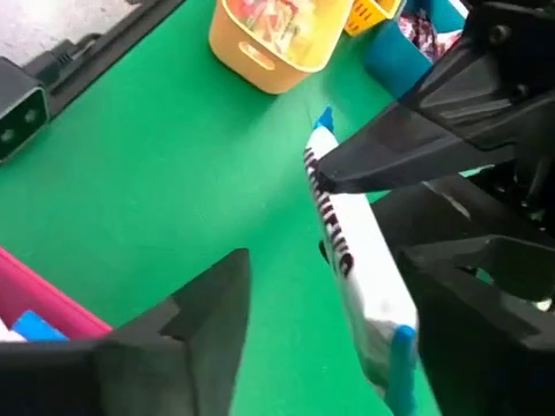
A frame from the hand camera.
the spot at <172, 64> vs the spot at <480, 56> nearer: spot at <480, 56>
greater camera distance (the yellow tray seen at <268, 29>, the spot at <449, 83>): yellow tray seen at <268, 29>
depth difference (the spot at <121, 299> farther than the spot at <549, 155>) (millimetres): 154
the spot at <248, 362> depth (from camera) (millimetres): 283
the spot at <139, 224> range from camera (millimetres): 271
distance between the yellow tray seen at <268, 29> and the spot at <480, 56> (millimetres): 251
